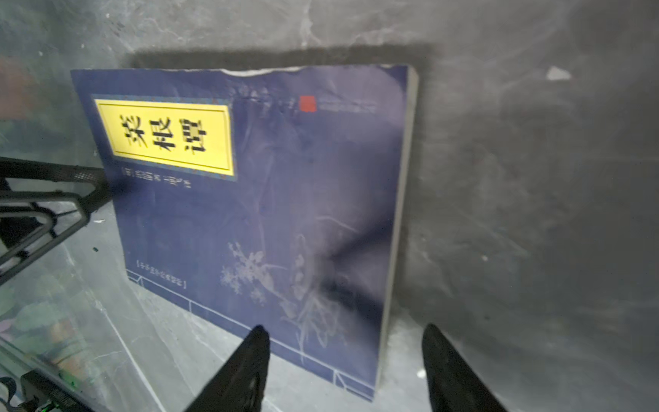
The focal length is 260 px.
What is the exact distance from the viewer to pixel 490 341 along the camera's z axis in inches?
3.85

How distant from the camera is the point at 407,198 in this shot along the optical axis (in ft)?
0.341

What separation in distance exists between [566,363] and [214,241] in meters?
0.160

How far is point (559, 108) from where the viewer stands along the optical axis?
0.250 feet

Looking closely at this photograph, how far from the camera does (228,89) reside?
0.114 m

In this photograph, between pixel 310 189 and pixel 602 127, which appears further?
pixel 310 189

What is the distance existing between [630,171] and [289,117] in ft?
0.376

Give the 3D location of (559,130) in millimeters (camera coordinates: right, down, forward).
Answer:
(73, -23, 77)

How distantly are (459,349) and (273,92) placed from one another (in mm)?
124

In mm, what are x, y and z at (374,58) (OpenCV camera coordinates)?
(19, -56, 100)

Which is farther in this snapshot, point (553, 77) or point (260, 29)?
point (260, 29)

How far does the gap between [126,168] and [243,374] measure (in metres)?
0.147

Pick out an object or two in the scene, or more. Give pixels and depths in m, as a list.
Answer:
- yellow label (171, 138): 0.139 m

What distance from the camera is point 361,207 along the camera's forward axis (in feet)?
0.336

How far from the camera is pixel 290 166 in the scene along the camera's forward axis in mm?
114

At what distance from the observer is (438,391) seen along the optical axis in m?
0.082

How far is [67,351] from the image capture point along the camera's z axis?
0.291 meters
